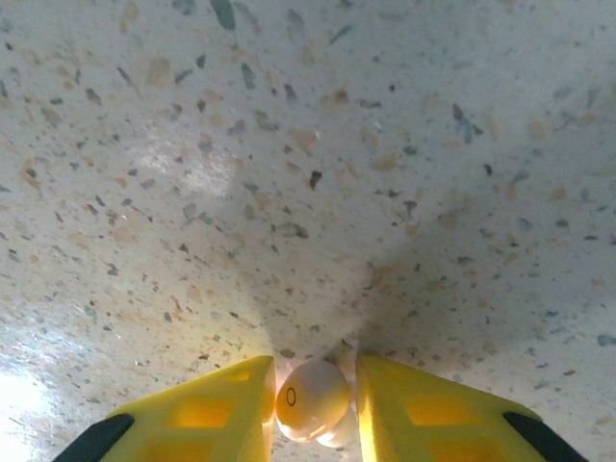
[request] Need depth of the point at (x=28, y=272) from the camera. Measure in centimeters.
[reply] approximately 9.0 cm
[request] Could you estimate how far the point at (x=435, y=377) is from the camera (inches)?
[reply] approximately 3.0 in
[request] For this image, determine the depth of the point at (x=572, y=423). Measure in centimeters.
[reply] approximately 9.6 cm
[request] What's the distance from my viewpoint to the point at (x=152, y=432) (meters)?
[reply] approximately 0.058 m
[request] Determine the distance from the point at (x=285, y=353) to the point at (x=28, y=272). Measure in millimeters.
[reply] approximately 65 mm
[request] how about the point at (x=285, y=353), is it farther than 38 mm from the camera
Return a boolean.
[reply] true
